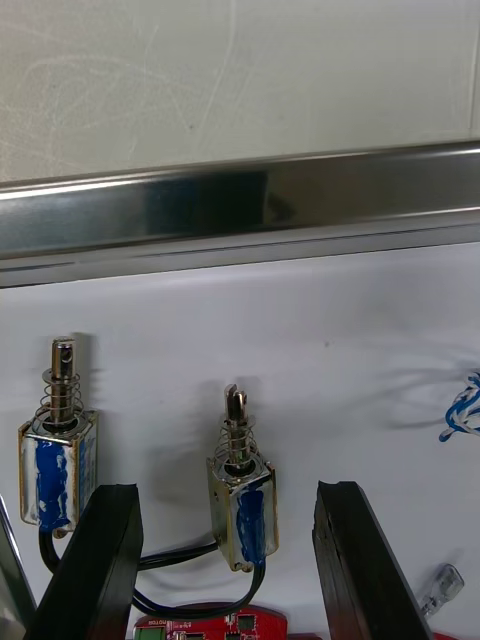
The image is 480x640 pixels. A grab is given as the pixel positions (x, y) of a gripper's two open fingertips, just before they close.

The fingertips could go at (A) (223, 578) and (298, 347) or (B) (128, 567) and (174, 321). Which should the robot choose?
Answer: A

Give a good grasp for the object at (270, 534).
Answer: [[170, 475], [309, 464]]

